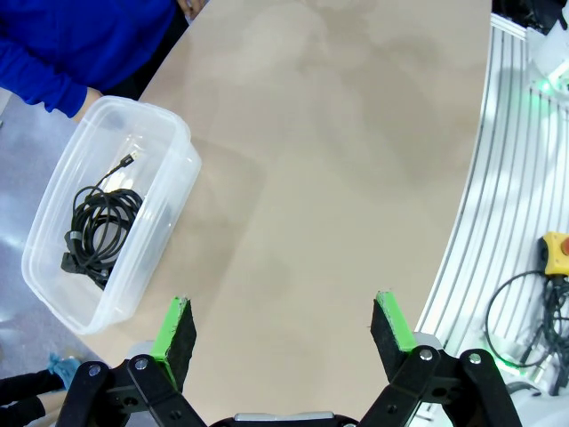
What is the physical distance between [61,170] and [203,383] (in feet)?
1.31

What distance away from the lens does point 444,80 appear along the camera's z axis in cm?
46.4

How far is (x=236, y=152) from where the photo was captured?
0.50m

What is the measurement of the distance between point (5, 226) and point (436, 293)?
265.1 centimetres

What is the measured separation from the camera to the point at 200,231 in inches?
18.86

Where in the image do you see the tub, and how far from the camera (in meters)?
[169, 191], 0.414 meters

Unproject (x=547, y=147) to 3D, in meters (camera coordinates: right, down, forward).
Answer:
(0.599, -0.165, 0.542)

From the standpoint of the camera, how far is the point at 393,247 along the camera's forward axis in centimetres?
42.5

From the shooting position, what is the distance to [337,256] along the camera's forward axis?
436 mm

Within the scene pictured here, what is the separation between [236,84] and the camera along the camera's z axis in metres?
0.53

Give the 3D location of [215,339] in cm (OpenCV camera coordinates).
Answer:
(-9.9, 17.4, 43.9)

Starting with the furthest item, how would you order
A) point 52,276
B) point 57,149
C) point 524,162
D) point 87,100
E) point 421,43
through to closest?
point 57,149, point 87,100, point 524,162, point 421,43, point 52,276

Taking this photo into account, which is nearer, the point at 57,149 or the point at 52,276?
the point at 52,276

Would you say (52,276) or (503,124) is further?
(503,124)

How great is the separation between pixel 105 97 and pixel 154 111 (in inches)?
4.54

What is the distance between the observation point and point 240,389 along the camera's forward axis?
41.7cm

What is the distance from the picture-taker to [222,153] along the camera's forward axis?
1.644 ft

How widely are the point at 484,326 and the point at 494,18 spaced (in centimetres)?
80.3
